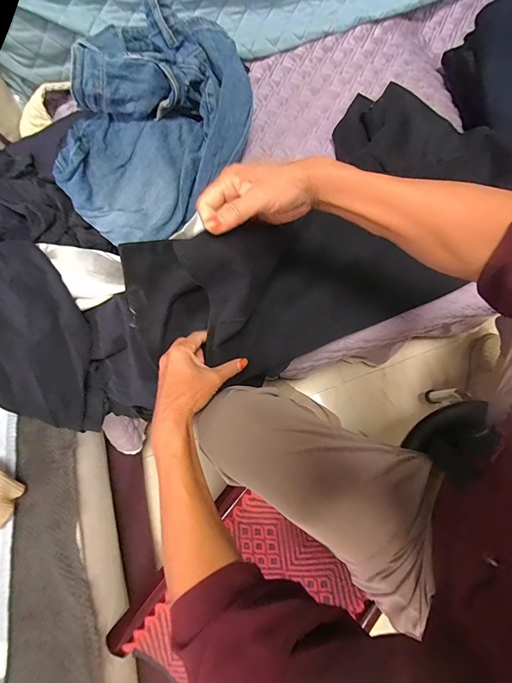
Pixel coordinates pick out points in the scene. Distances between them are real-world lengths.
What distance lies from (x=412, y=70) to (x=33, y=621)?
106.3 centimetres

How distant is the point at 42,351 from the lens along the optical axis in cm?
48.4

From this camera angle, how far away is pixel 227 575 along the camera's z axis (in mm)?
304

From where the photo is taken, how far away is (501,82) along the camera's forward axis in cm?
57.8

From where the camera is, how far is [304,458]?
41.0cm

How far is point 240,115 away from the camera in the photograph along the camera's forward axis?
0.54m

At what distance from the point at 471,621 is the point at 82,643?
48.9 centimetres

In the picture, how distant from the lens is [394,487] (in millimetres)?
437

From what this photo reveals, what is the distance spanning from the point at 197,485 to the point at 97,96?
0.50m

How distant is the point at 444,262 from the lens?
0.34 meters

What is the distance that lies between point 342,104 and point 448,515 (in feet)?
2.25

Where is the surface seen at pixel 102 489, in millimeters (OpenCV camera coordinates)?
(-267, 259, 605)

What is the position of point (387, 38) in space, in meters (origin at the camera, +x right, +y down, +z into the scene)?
(0.255, -0.588, 0.647)

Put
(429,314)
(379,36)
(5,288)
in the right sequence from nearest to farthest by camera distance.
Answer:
(5,288)
(429,314)
(379,36)

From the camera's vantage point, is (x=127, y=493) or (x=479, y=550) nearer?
(x=479, y=550)

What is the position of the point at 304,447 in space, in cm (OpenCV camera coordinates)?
(6.0, 12.9, 41.5)

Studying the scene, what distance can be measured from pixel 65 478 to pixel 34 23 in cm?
69.4

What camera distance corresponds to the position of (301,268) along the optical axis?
1.681 ft

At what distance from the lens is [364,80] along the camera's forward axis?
2.048ft

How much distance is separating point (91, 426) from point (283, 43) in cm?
76.7

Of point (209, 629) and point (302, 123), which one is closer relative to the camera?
point (209, 629)

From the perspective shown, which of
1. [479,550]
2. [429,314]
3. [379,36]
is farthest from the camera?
[379,36]

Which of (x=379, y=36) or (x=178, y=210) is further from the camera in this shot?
(x=379, y=36)
